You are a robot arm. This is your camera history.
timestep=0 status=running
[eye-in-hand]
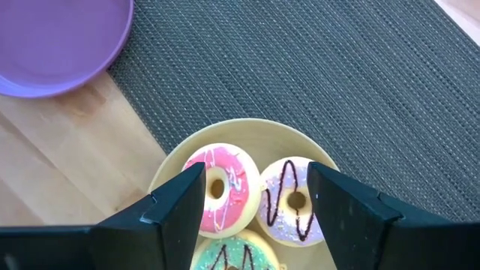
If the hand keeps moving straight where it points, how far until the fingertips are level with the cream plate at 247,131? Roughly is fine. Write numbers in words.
fourteen centimetres

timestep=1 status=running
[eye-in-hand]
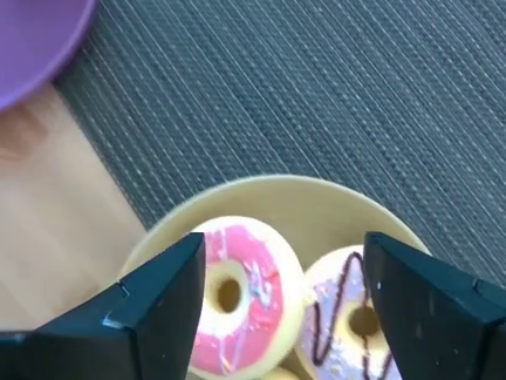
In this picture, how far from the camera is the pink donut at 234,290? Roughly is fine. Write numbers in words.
twenty centimetres

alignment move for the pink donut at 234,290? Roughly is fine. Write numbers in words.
two centimetres to the left, six centimetres down

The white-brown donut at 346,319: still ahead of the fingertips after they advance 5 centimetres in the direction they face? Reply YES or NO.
YES

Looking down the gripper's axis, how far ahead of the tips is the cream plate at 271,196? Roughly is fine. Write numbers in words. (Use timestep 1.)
eleven centimetres

